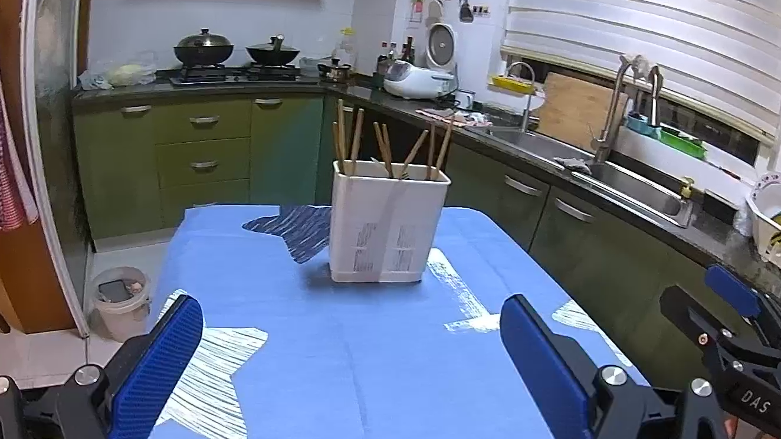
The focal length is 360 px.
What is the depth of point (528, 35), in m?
1.468
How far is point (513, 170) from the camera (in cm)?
100.0
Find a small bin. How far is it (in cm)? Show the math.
Location: (384, 220)
Opposite edges: (330, 220), (436, 226)
Span in pixels = √((436 - 330)² + (226 - 220)²) = 106 px
Physical span ≈ 14.0 cm
Depth = focal length · physical span / span in pixels = 360 · 14.0 / 106 = 47.5 cm
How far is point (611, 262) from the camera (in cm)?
75.1
